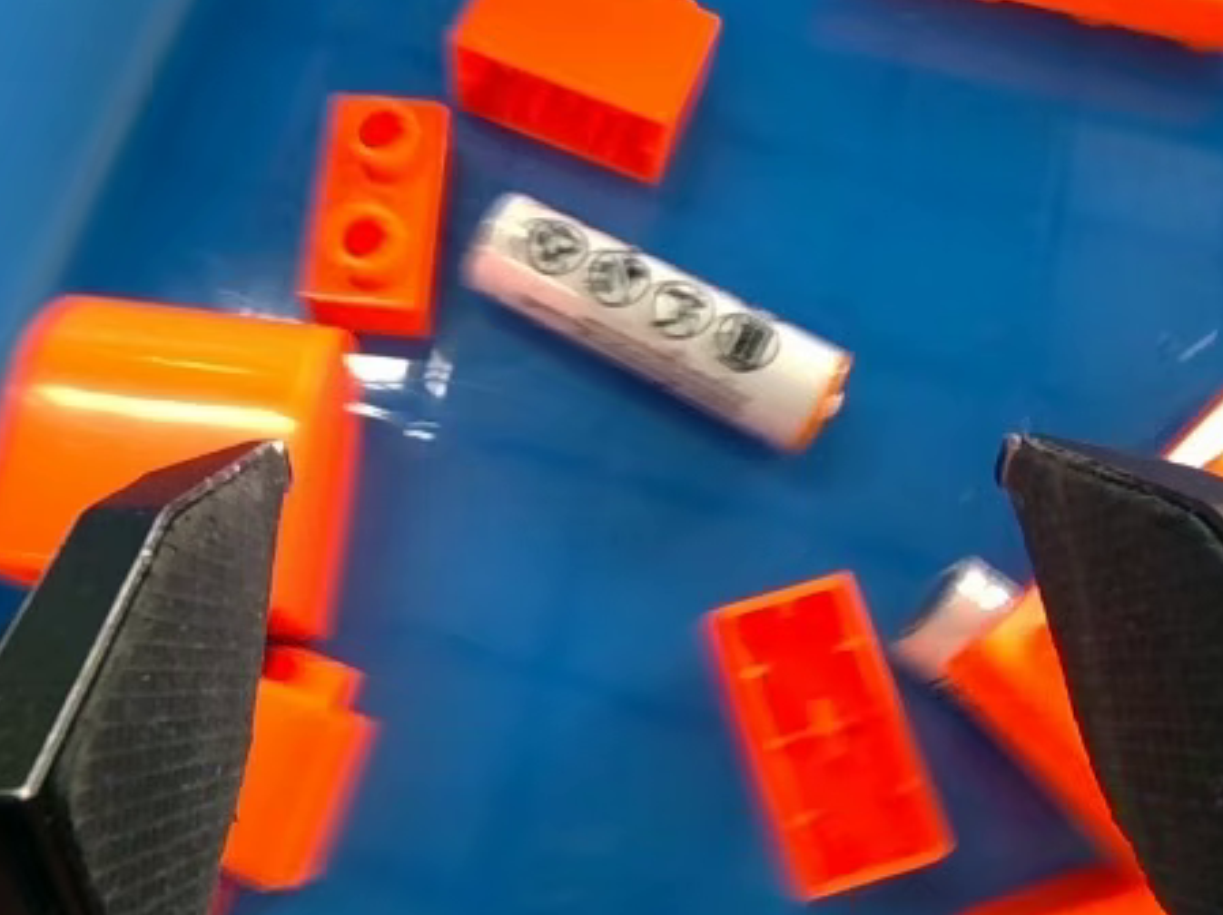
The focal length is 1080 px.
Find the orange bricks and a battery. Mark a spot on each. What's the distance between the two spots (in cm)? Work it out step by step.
Orange bricks: at (586, 47), depth ≈ 15.6 cm
Battery: at (657, 317), depth ≈ 14.5 cm
Gap in the image plane ≈ 4.1 cm
Depth gap = 15.6 − 14.5 = 1.1 cm
Distance = √(gap in the image plane² + depth gap²) = √(4.1² + 1.1²) = 4.2 cm
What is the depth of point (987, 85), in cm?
16.8
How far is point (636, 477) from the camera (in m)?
0.148
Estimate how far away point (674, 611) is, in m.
0.141
